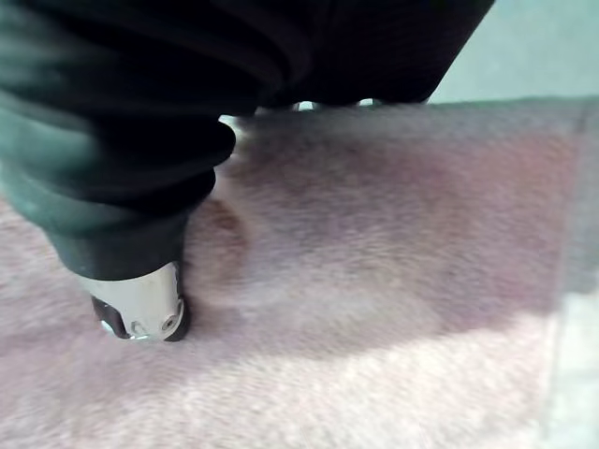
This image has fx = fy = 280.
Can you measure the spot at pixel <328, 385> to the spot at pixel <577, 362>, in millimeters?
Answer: 90
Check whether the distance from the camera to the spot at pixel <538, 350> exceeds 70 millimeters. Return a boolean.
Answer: true
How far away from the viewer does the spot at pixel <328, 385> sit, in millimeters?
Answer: 96
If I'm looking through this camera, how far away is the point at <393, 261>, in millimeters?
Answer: 99
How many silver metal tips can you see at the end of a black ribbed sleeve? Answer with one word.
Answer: One
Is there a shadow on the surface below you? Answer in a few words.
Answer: Yes, there is a shadow.
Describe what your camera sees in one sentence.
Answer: A black, ribbed sleeve with a silver metal tip hangs over a blurry pinkish, textured surface with a dark shadow on it and a grey-edged border.
